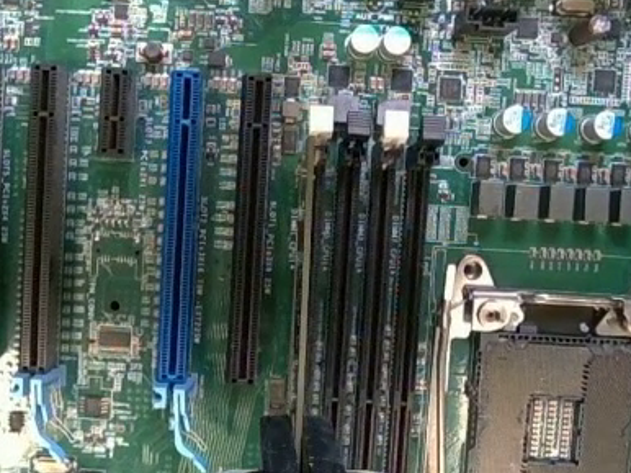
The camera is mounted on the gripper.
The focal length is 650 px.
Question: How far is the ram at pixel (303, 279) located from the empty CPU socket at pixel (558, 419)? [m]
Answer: Estimated: 0.089 meters.

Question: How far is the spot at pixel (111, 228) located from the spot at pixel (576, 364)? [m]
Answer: Estimated: 0.145 meters.

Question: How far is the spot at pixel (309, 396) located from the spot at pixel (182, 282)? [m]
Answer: Estimated: 0.052 meters.

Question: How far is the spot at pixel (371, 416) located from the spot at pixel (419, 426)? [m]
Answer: Estimated: 0.015 meters.

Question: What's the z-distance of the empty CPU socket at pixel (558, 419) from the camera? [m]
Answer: About 0.202 meters from the camera.

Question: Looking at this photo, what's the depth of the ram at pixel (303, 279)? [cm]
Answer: 18.7 centimeters from the camera.

